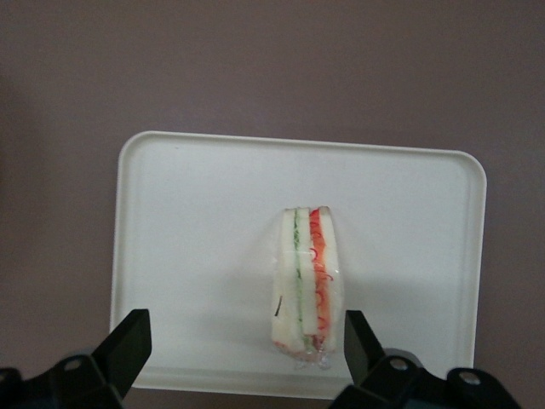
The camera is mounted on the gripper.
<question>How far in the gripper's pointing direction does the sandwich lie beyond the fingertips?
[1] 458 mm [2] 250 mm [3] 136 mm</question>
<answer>[3]</answer>
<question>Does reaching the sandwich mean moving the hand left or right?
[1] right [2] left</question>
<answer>[1]</answer>
